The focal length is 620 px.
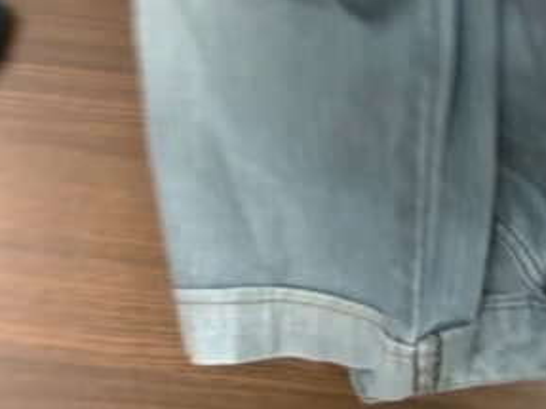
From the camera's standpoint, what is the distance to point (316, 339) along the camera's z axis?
0.952 feet

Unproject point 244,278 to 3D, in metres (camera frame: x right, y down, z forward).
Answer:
(-0.013, 0.035, 0.290)

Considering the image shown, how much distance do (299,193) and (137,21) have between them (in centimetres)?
11.3

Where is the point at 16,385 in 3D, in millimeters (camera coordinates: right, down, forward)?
(-121, 86, 294)

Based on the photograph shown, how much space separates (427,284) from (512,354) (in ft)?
0.187

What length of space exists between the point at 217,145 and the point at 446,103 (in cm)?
11.3

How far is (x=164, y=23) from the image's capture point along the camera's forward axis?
0.990ft

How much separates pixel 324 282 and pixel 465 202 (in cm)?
8.0

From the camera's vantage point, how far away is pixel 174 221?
29.4 centimetres

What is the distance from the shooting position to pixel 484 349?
296 millimetres

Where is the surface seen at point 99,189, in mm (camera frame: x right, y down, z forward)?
(-85, -7, 310)

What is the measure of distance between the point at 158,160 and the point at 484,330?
0.178 meters

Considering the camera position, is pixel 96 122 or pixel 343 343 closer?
pixel 343 343

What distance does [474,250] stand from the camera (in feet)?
0.972

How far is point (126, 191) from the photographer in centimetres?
31.2

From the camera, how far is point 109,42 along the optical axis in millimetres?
320

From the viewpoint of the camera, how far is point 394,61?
30.3 cm

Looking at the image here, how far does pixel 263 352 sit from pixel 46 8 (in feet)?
0.660

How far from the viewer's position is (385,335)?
290 mm
